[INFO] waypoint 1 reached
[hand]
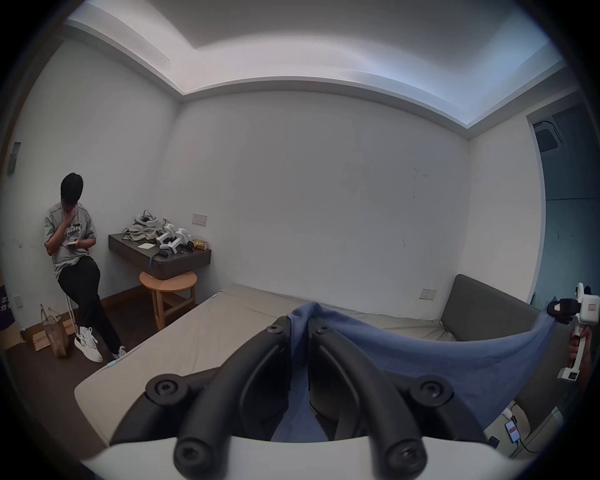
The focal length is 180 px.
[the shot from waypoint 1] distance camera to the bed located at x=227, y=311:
103.9 cm
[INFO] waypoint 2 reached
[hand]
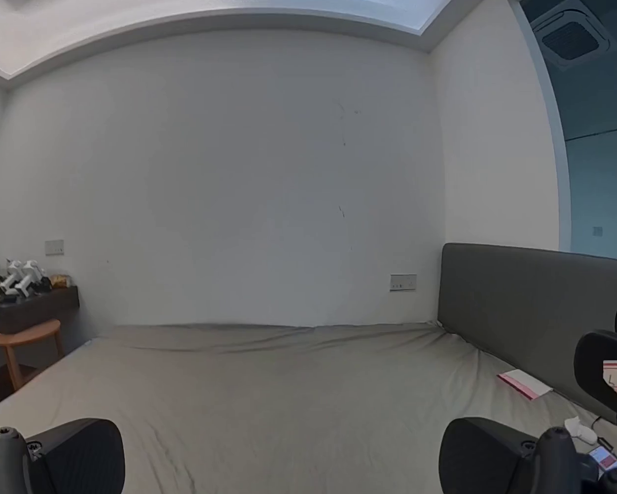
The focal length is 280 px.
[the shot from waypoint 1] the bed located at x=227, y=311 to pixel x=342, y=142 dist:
151.3 cm
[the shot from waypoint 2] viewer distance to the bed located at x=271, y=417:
68.2 cm
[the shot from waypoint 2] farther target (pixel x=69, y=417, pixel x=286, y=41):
pixel x=286, y=41
